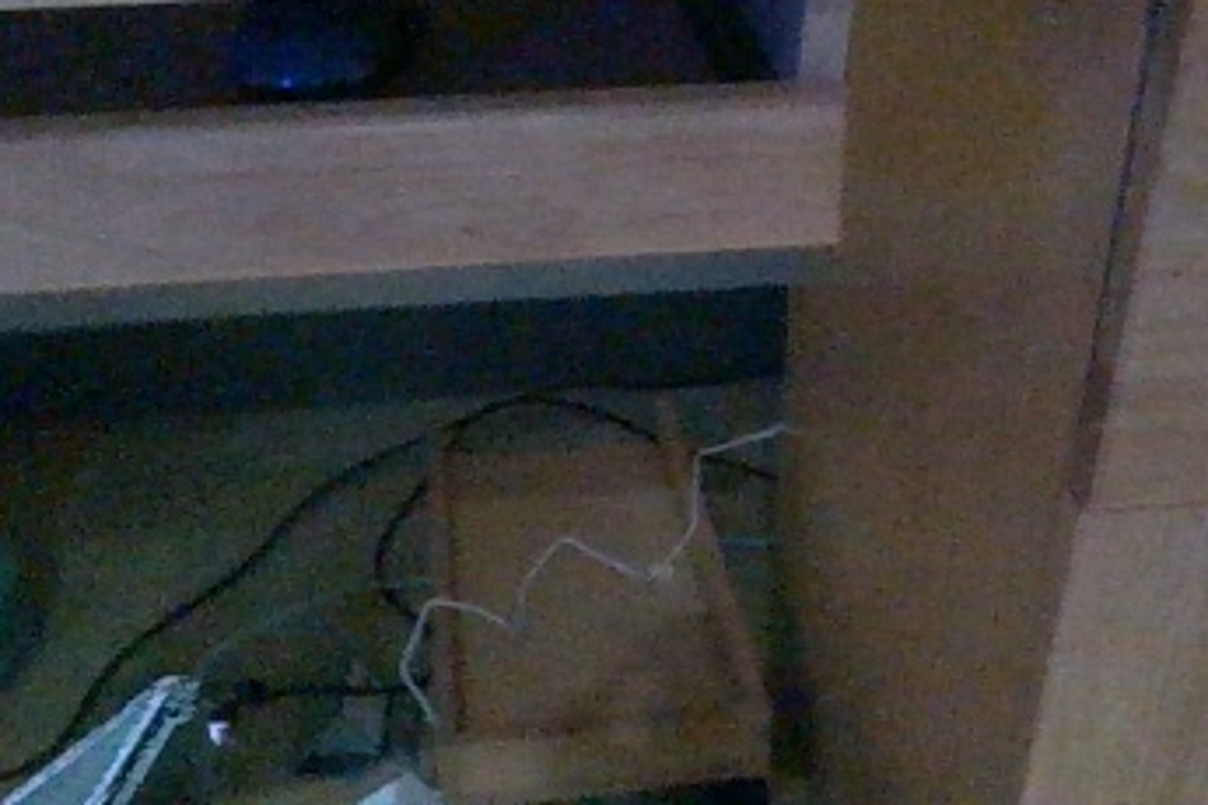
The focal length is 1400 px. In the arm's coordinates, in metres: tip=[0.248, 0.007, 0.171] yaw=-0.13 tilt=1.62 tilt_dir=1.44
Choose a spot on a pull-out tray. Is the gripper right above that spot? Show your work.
Pull-out tray: at (194, 197)
Going straight down, the gripper lands at: (761, 760)
Error right in the image ≈ -0.144 m
Error up in the image ≈ 0.309 m
Image right, in the arm's axes = (cos(yaw), sin(yaw)) = (cos(-0.13), sin(-0.13)) = (0.992, -0.130)
Image up, in the arm's axes = (-sin(yaw), cos(yaw)) = (0.130, 0.992)
Move = error right × image right + error up × image up = -0.144 × (0.992, -0.130) + 0.309 × (0.130, 0.992) = (-0.103, 0.325) m
New position = tip + move = (0.248, 0.007) + (-0.103, 0.325) = (0.145, 0.332) m
Length of the move = √((-0.103)² + 0.325²) = 0.341 m
Lined up (within 0.02 m)? 0.341 ≥ 0.02, so no
